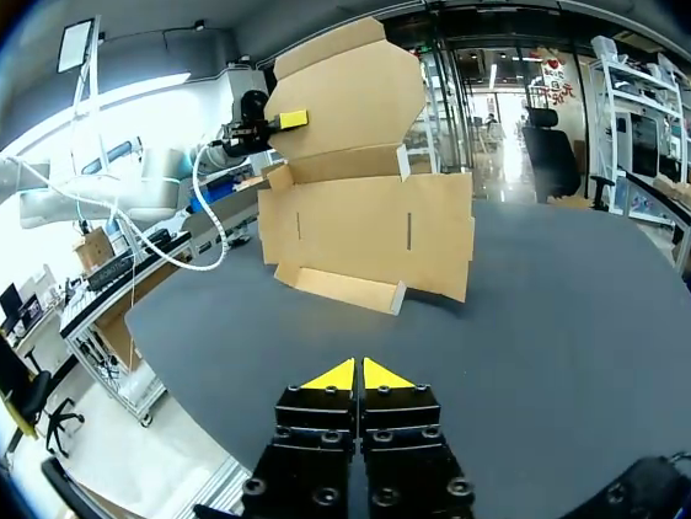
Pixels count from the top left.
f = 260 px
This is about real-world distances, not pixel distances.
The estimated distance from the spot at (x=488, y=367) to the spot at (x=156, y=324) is 56.4 cm.
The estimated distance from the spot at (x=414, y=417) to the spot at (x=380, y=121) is 29.4 cm.
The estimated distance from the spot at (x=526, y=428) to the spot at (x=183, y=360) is 41.4 cm.
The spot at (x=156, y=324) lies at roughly 41.5 cm from the camera.
